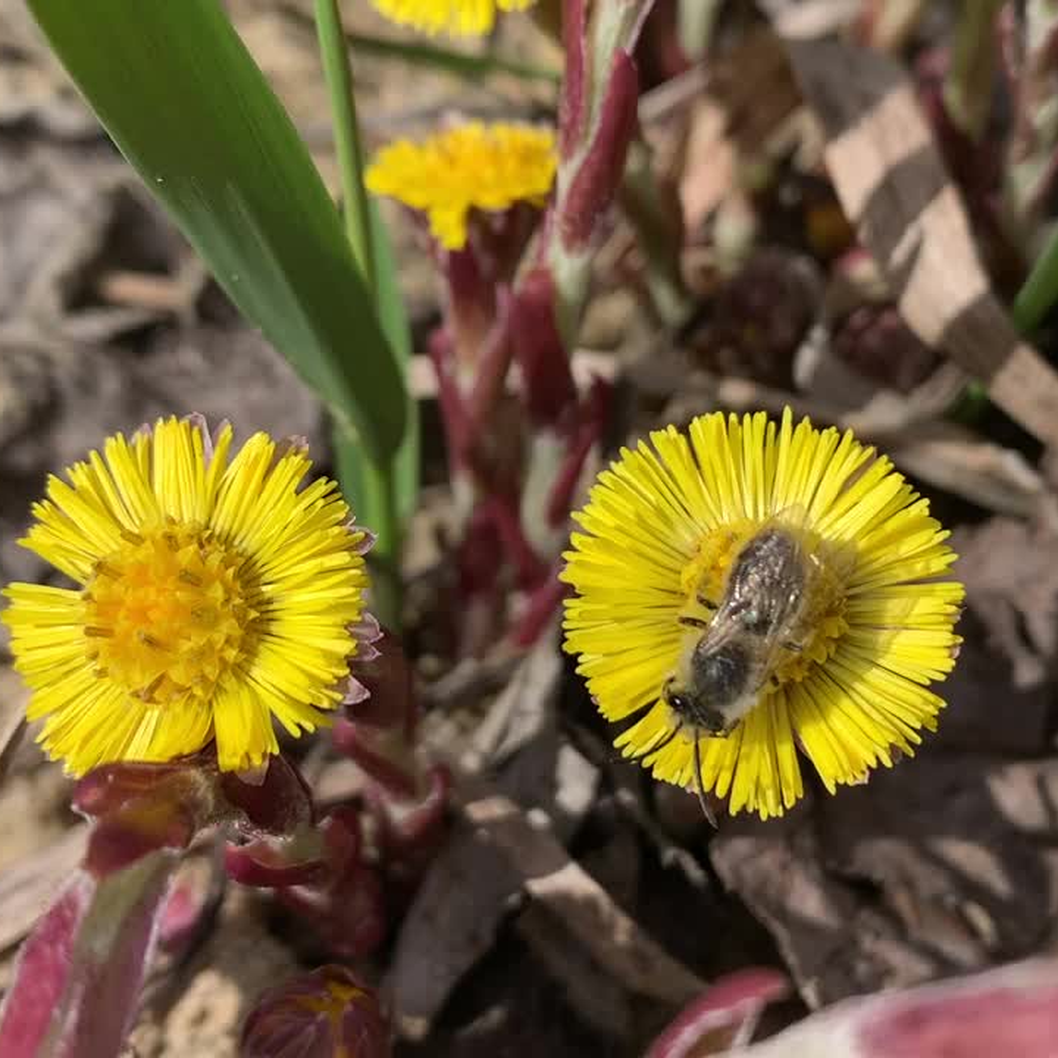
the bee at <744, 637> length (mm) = 17
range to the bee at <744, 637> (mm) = 106
